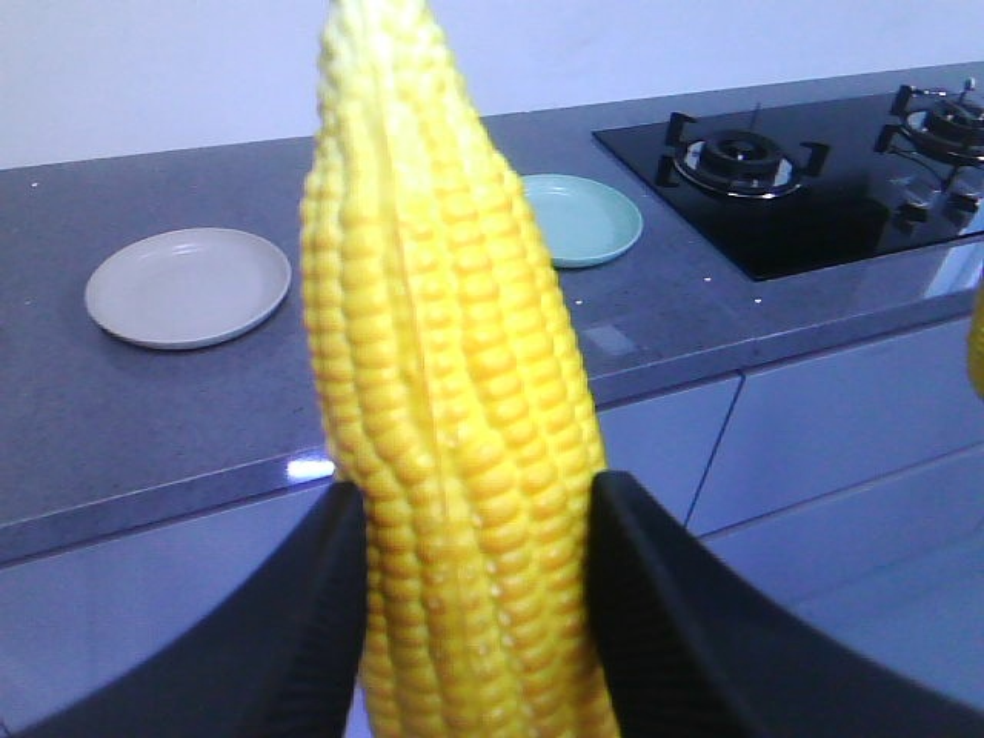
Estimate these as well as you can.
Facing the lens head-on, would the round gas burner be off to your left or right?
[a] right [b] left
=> b
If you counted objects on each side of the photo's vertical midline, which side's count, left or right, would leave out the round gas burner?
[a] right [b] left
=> b
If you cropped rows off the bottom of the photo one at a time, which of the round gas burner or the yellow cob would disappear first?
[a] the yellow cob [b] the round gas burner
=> a
